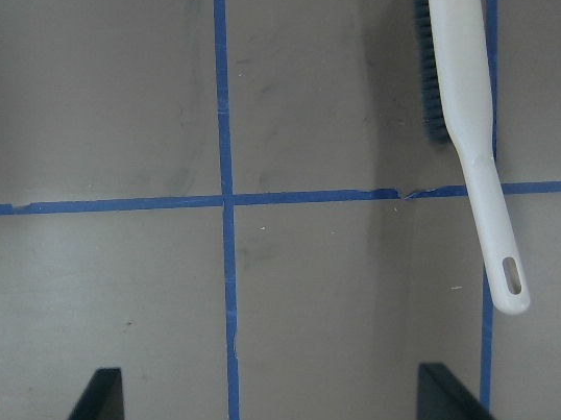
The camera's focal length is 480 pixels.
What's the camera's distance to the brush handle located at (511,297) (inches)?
The depth is 13.9 in.
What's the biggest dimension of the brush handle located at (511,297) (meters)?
Somewhere around 0.120 m.
